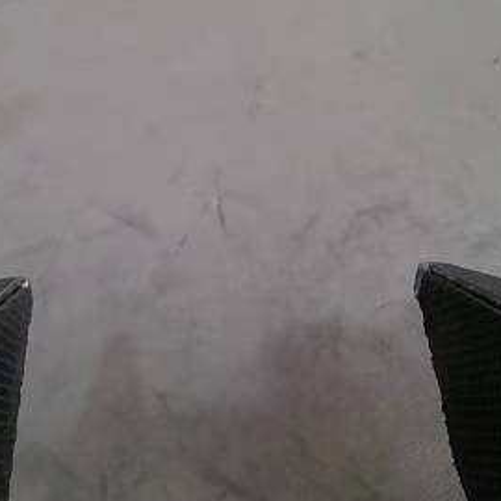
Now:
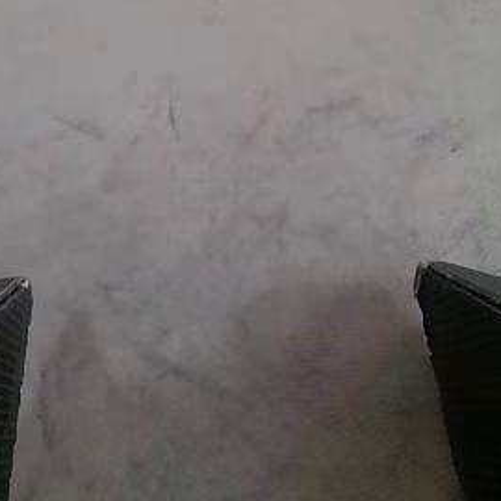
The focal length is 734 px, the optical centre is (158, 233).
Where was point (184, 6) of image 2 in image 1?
[228, 95]
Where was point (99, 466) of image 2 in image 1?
out of view
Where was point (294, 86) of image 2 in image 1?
[342, 185]
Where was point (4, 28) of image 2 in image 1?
[50, 112]
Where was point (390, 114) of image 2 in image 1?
[441, 219]
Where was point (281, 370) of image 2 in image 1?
[342, 495]
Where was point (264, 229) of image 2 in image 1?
[318, 340]
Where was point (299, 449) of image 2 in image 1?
out of view
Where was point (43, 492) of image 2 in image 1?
out of view
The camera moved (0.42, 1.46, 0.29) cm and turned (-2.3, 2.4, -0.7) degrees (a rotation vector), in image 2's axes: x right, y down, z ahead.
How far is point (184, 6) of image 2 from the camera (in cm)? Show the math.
In image 1: (228, 95)
Lens distortion: small
Without the rotation = (228, 95) rotated by (2.3, -2.4, 0.7) degrees = (199, 65)
Parallax in y = 65 − 6 = 59 px
Pixels from centre = 65 − 233 = -168 px
Depth = (focal length × move down − pixels from centre × move ahead) / parallax = (734 × 1.46 − (-168) × 0.29) / 59 = (1071.64 − (-48.72)) / 59 = 1120.36 / 59 = 19.0 cm
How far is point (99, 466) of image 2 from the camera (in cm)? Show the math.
In image 1: out of view, so can't triangulate
Depth ≈ 10.6 cm
